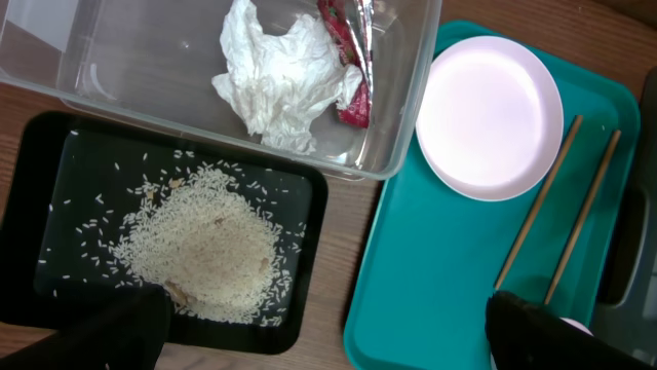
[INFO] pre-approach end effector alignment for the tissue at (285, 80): Left by 0.043 m / up by 0.021 m.
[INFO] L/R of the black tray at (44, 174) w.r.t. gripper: Left.
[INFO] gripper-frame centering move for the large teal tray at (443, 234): Right by 0.135 m / down by 0.151 m.
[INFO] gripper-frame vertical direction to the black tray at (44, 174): Down.
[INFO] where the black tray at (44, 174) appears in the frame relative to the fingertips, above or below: Above.
